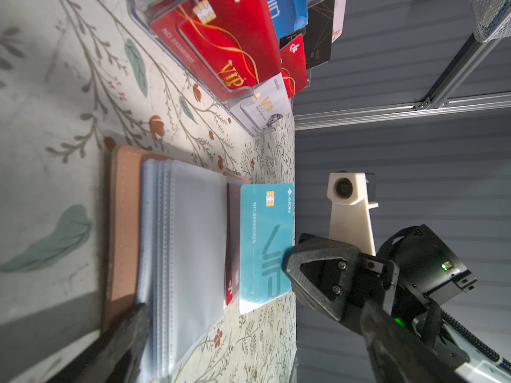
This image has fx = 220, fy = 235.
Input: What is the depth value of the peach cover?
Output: 8.8cm.
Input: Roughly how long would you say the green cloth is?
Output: There isn't a green cloth in this view.
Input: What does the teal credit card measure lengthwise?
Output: 8.4cm.
